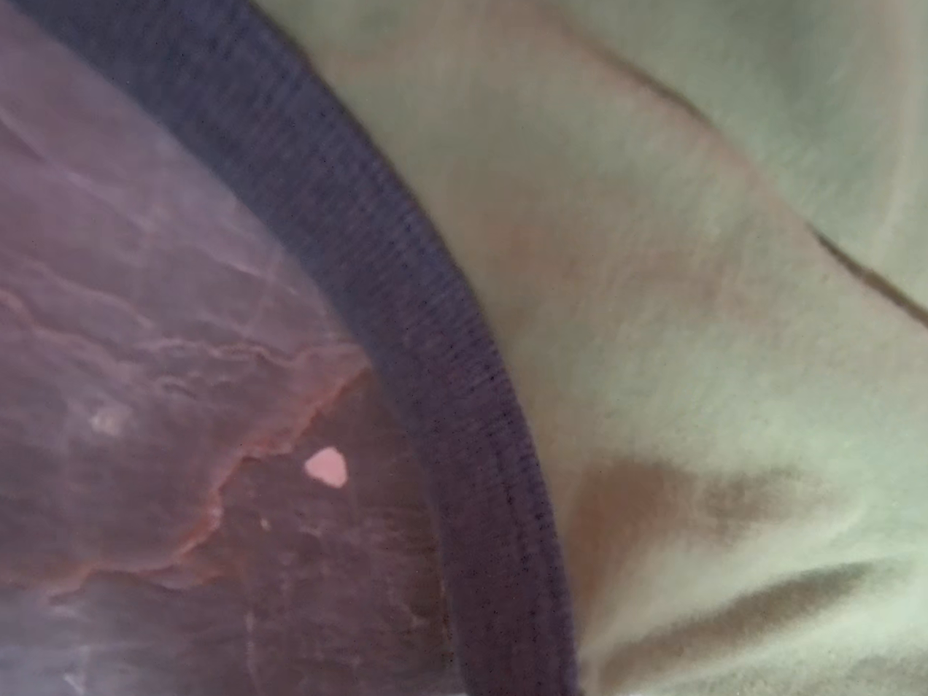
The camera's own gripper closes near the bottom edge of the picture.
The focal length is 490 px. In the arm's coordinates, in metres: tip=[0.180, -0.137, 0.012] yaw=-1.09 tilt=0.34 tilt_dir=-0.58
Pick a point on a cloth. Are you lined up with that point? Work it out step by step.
Cloth: at (834, 219)
Where the gripper would land: (516, 659)
Error right in the image ~ 0.055 m
Error up in the image ~ 0.079 m
Image right, in the arm's axes = (cos(yaw), sin(yaw)) = (cos(-1.09), sin(-1.09)) = (0.462, -0.887)
Image up, in the arm's axes = (-sin(yaw), cos(yaw)) = (0.887, 0.462)
Move = error right * image right + error up * image up = 0.055 * (0.462, -0.887) + 0.079 * (0.887, 0.462) = (0.095, -0.012) m
Target = tip + move = (0.180, -0.137) + (0.095, -0.012) = (0.275, -0.149) m
Length of the move = sqrt(0.095**2 + (-0.012)**2) = 0.096 m
Lined up (within 0.02 m)? 0.096 >= 0.02, so no
